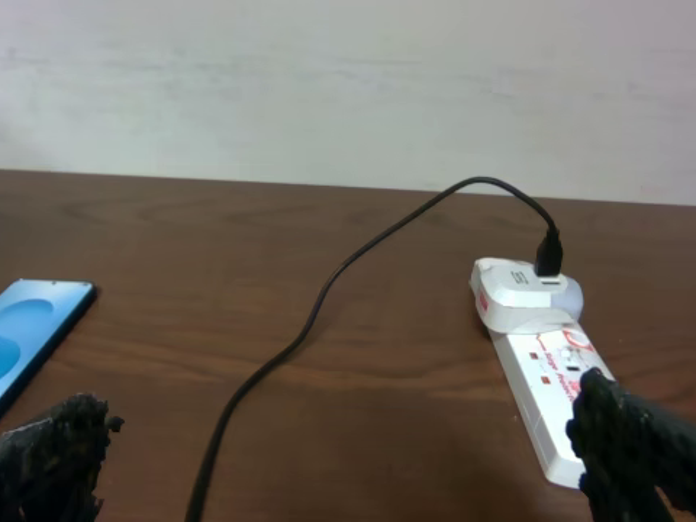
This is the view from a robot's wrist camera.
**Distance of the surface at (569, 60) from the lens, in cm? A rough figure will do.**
About 55 cm

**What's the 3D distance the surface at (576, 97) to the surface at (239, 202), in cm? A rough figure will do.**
About 42 cm

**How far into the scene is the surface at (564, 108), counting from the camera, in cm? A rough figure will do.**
About 57 cm

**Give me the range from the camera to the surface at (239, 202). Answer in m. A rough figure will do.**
About 0.56 m

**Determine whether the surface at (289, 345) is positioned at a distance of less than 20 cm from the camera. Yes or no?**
No

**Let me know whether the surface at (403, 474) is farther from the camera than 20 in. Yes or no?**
No

